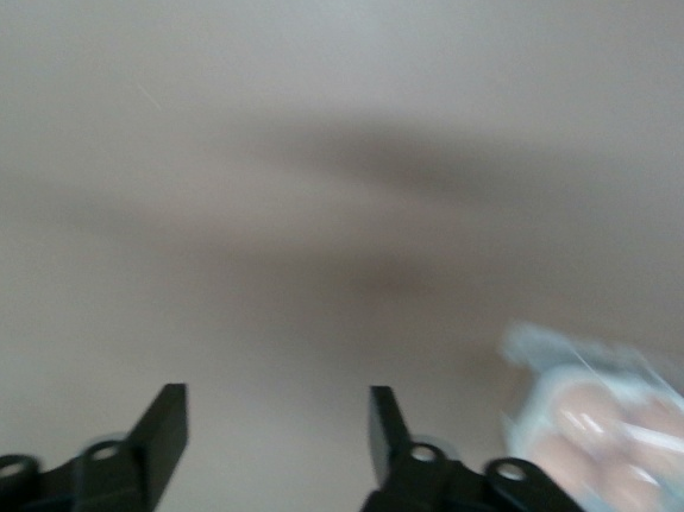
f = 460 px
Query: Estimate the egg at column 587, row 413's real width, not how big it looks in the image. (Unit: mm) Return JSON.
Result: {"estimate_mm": 41}
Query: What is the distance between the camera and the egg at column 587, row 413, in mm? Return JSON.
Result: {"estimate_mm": 308}
